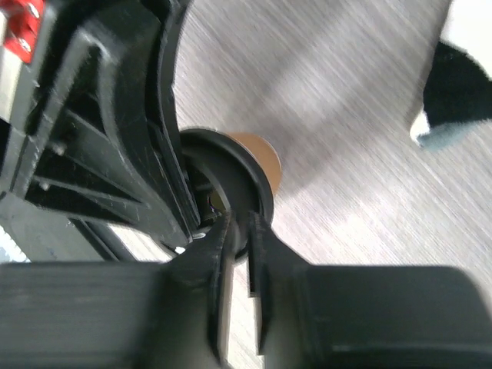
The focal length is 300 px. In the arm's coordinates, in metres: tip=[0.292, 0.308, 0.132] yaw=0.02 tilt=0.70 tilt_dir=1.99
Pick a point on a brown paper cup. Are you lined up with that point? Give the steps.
Brown paper cup: at (265, 155)
Spot straight below the gripper: (241, 220)
Error right in the picture ≈ -0.009 m, after correcting for the viewing angle (in raw pixels, the point is right of the landing spot)
Error up in the picture ≈ 0.020 m
Picture right, in the arm's axes = (cos(yaw), sin(yaw)) = (cos(0.02), sin(0.02)) = (1.000, 0.020)
Picture up, in the arm's axes = (-sin(yaw), cos(yaw)) = (-0.020, 1.000)
Move = error right × picture right + error up × picture up = -0.009 × (1.000, 0.020) + 0.020 × (-0.020, 1.000) = (-0.009, 0.020) m
Target = tip + move = (0.292, 0.308) + (-0.009, 0.020) = (0.283, 0.328) m
Distance to move = √((-0.009)² + 0.020²) = 0.022 m
Lined up (within 0.02 m)? 0.022 ≥ 0.02, so no
